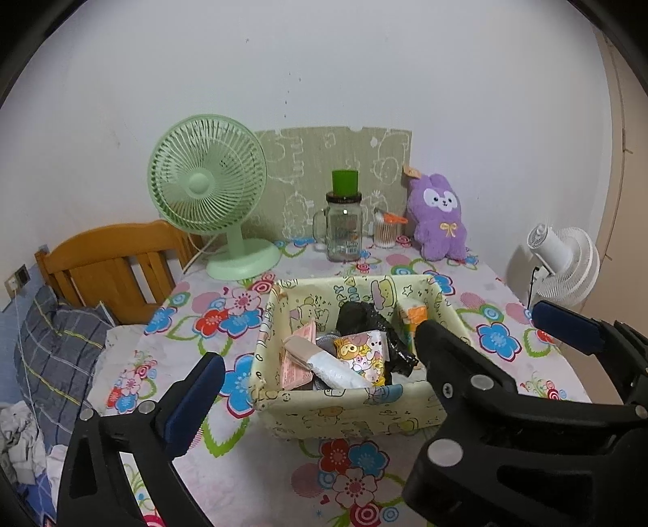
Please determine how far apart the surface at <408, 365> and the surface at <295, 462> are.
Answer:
0.152 meters
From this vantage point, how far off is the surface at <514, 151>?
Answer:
0.508 meters
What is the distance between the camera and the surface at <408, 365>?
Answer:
0.235 meters
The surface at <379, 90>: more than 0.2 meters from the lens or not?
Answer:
yes
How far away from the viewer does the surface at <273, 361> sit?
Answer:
0.220 meters
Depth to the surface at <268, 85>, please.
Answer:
0.423 meters
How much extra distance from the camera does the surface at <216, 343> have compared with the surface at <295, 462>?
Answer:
0.138 meters
